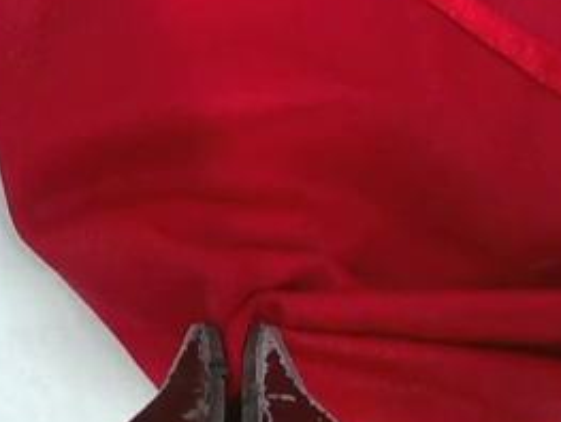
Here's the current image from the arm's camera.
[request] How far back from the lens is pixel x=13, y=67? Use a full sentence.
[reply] From where the picture was taken, pixel x=13, y=67 is about 16.0 cm away.
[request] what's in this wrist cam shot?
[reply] A close-up of wrinkled red cloth on a pale surface, with two worn gripper fingertips at the bottom edge and folds running off to the right.
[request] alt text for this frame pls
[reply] Gripper at wrinkled red fabric
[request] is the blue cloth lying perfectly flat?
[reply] The cloth is red, not blue, and it's wrinkled and folded rather than flat.
